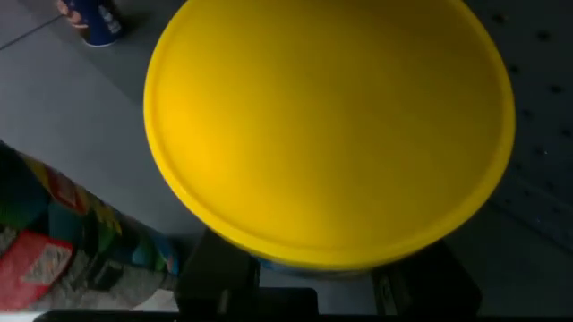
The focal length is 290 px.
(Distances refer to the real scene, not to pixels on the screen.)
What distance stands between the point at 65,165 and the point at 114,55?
0.580 feet

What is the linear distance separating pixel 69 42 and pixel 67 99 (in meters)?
0.12

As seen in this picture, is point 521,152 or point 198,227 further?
point 198,227

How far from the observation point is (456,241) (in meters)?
0.26

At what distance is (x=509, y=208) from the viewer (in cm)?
25.6

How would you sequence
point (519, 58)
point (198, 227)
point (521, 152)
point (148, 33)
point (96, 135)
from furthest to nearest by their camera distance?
point (148, 33), point (96, 135), point (198, 227), point (521, 152), point (519, 58)

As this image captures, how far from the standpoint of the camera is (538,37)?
0.530 feet

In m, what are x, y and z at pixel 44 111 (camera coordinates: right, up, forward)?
(-0.305, 0.067, 0.363)

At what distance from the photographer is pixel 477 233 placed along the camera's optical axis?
10.33 inches

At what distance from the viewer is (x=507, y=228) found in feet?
0.86

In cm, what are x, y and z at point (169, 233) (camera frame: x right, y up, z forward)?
(-11.1, -6.5, 27.5)

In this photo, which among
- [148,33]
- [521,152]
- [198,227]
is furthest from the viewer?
[148,33]

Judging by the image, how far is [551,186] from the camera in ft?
0.70

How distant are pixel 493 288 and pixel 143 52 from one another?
482mm

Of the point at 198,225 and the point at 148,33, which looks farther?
the point at 148,33

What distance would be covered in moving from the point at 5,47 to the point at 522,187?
666mm

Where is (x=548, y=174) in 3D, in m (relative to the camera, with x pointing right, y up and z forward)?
(0.186, -0.007, 0.210)

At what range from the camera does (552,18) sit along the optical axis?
15.2cm

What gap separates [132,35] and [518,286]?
1.782ft

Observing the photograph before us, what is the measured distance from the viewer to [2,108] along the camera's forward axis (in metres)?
0.37

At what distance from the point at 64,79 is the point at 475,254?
20.59 inches

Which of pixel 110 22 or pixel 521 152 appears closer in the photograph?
pixel 521 152

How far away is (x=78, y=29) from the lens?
376mm
